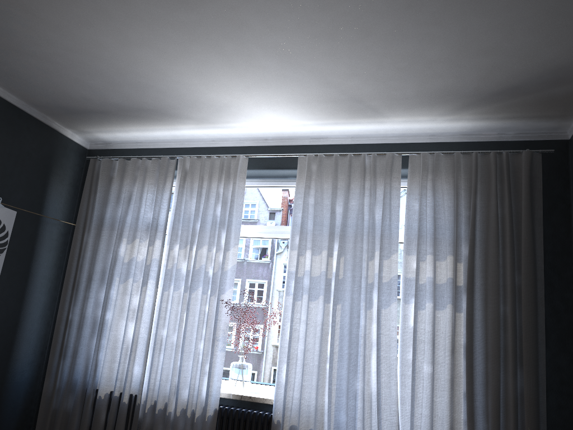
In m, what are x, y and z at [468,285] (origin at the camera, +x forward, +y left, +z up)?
(3.46, -1.27, -0.44)

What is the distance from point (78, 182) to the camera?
15.9ft

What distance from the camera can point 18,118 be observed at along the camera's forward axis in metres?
4.13

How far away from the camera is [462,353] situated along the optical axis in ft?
11.0

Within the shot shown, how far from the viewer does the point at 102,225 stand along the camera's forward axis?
14.8 feet

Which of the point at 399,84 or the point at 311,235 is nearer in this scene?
the point at 399,84

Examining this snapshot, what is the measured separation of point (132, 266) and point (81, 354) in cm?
86

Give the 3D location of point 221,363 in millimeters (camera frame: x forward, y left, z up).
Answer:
(3867, 504, -1096)

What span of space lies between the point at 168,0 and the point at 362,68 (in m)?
1.24

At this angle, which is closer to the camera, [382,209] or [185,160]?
[382,209]

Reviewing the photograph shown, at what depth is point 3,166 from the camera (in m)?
4.00

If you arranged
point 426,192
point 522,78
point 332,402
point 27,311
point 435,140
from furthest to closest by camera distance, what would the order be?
point 27,311
point 435,140
point 426,192
point 332,402
point 522,78

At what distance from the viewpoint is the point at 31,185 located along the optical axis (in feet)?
14.1

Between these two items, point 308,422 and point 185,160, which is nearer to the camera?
point 308,422

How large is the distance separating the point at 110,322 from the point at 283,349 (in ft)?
5.15

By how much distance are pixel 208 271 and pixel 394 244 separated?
1.49 meters

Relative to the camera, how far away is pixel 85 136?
15.6ft

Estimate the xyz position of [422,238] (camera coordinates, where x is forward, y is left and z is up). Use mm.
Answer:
(3626, -996, -116)

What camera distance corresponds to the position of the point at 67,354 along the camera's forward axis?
4288 mm

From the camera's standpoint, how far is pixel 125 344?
4121 mm

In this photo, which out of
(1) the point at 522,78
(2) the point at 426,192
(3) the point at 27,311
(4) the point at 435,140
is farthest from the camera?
(3) the point at 27,311

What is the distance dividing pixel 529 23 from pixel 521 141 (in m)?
1.41

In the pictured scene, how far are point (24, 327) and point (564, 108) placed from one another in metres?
4.56
